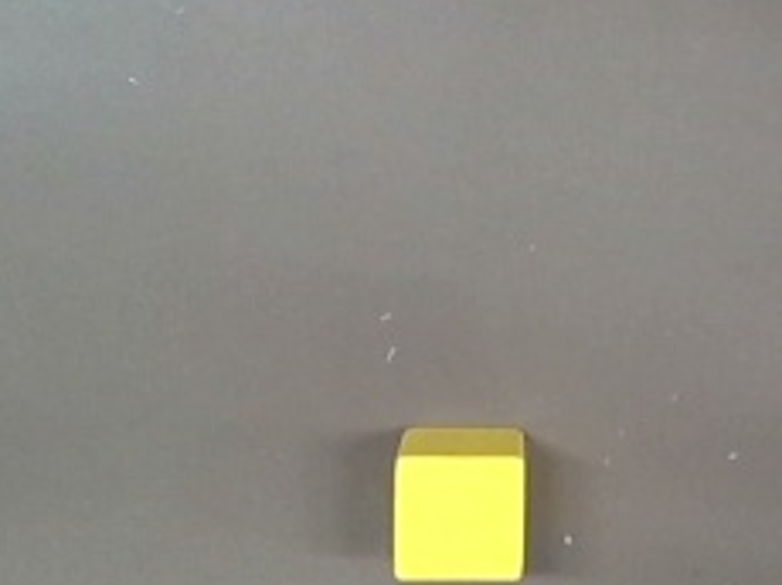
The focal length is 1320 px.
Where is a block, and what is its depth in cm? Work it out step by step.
Location: (457, 505)
Edge pixels: (460, 426), (460, 583)
Apparent span = 583 - 426 = 157 px
True span: about 6.2 cm
Distance = focal length * true span / apparent span = 1320 * 6.2 / 157 = 52.1 cm
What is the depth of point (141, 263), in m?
0.546
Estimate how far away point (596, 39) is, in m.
0.537
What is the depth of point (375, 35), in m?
0.537
